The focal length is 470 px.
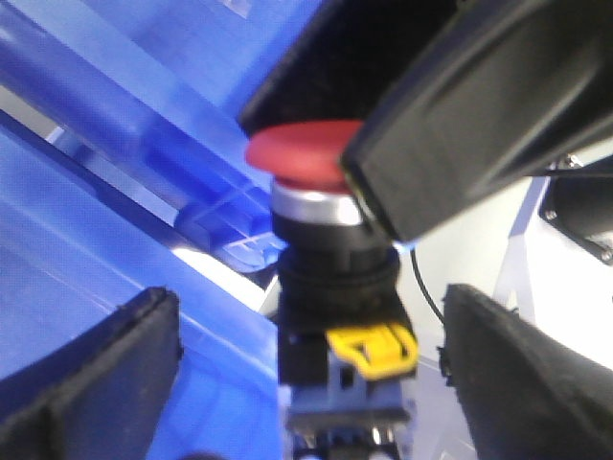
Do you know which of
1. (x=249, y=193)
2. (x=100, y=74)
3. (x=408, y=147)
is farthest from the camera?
(x=249, y=193)

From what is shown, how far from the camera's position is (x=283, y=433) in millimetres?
93

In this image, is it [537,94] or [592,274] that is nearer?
[537,94]

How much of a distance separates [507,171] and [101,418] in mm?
86

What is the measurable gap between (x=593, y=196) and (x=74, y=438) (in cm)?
45.6

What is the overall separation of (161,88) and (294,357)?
116mm

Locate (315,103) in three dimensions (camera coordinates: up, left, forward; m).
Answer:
(0.025, -0.002, 0.112)

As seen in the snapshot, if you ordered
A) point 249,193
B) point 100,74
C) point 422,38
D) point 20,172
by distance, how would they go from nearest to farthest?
point 422,38 → point 20,172 → point 100,74 → point 249,193

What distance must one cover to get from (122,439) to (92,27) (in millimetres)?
132

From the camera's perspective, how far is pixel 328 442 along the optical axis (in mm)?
93

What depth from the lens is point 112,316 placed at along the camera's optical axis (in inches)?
3.70

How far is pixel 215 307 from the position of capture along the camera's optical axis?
159 mm

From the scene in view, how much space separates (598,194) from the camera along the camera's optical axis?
417 millimetres

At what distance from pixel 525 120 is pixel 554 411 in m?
0.05

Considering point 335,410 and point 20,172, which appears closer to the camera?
point 335,410

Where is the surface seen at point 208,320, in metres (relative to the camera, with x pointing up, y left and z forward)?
(-0.037, 0.033, 0.158)

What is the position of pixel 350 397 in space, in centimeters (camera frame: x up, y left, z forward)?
(-3.6, -0.8, 9.1)

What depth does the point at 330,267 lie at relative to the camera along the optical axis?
0.310ft

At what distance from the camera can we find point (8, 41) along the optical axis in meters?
0.16

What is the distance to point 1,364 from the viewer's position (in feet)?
0.86

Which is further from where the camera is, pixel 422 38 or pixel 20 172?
pixel 20 172

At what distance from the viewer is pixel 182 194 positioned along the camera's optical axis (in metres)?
0.25

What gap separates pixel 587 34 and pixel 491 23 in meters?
0.02
